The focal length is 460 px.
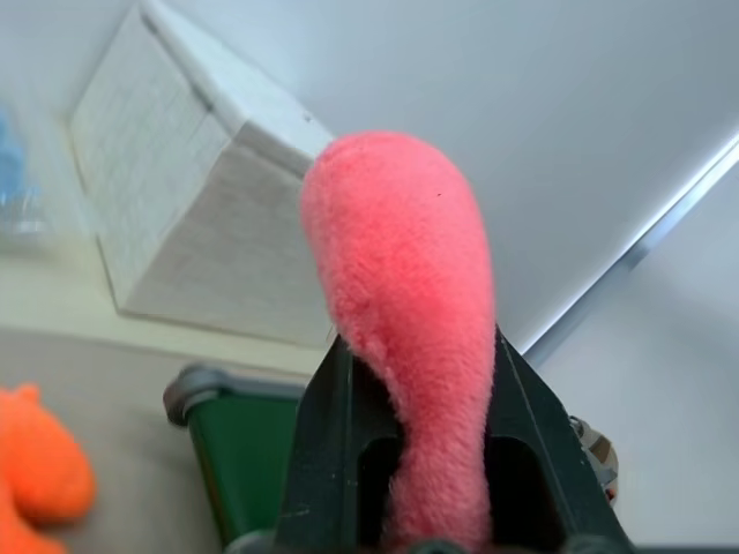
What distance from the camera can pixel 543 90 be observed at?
81.1cm

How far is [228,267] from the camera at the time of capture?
1.246ft

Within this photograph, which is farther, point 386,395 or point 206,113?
point 206,113

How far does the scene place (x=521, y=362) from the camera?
0.216 feet

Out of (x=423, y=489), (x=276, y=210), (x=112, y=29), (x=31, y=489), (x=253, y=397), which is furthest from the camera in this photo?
(x=112, y=29)

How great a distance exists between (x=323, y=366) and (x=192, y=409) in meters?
0.203

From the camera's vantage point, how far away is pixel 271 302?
1.435 ft

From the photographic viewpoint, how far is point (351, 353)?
6.6 cm

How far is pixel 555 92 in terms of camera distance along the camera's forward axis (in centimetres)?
82.4

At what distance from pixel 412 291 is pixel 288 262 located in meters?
0.363

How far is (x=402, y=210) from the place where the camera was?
65 mm

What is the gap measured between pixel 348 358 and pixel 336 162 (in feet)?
0.100

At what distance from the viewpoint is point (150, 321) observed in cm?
37.3

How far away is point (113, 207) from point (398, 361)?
405 millimetres

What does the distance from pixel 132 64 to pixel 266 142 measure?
7.92 inches

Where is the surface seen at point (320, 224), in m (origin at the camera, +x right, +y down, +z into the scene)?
(-0.008, -0.008, 0.071)

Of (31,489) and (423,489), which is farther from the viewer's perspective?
(31,489)

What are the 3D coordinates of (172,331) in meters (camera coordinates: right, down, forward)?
(-0.166, 0.046, 0.381)

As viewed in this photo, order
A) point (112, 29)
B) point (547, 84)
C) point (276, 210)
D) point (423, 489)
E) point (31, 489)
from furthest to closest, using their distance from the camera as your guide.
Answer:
point (547, 84) > point (112, 29) > point (276, 210) > point (31, 489) > point (423, 489)

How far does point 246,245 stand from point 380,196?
326mm

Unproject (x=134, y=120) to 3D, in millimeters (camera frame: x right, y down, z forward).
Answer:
(-206, -137, 395)

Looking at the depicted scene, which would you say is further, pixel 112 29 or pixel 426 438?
pixel 112 29

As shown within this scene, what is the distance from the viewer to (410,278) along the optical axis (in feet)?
0.202
